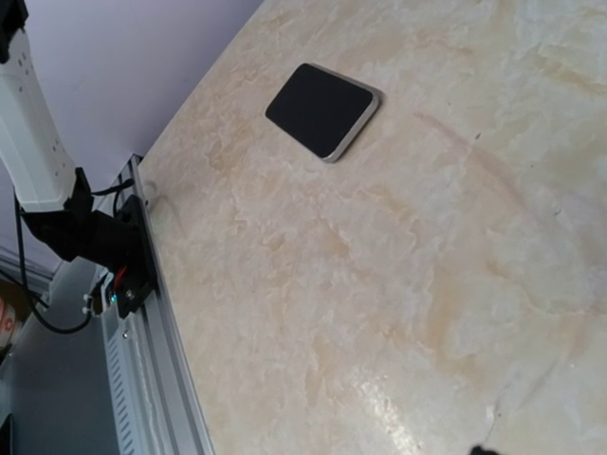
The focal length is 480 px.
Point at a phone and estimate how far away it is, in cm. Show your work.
Location: (321, 108)
Endpoints: (298, 140), (345, 77)
Size in the image = √((345 − 298)² + (140 − 77)²) = 79 px
True size ≈ 7.2 cm
Distance from the camera = focal length × true size ÷ size in the image = 480 × 7.2 ÷ 79 = 43.7 cm
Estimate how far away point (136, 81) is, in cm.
70.4
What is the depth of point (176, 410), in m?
0.41
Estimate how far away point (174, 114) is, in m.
0.76
